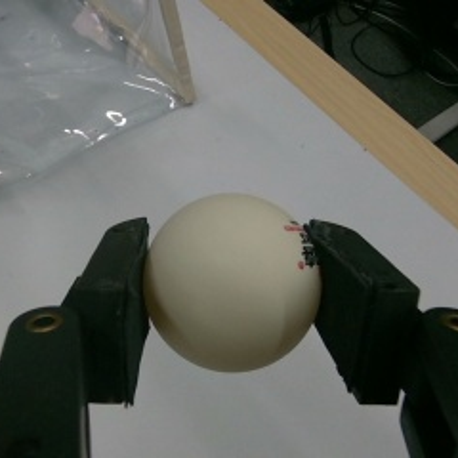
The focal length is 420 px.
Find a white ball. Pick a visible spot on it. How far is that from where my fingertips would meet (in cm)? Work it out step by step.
Where the fingertips would meet: at (226, 252), depth ≈ 11.2 cm
White ball: at (231, 281), depth ≈ 8.0 cm
Forward = object depth − fingertip depth = 8.0 − 11.2 = -3.2 cm
Right of the fingertips ≈ -0.2 cm
Down from the fingertips ≈ 0.4 cm
Distance = √(forward² + right² + down²) = √((-3.2)² + (-0.2)² + 0.4²) = 3.2 cm
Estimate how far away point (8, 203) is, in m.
0.281
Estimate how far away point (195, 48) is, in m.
0.394
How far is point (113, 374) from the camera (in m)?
0.073
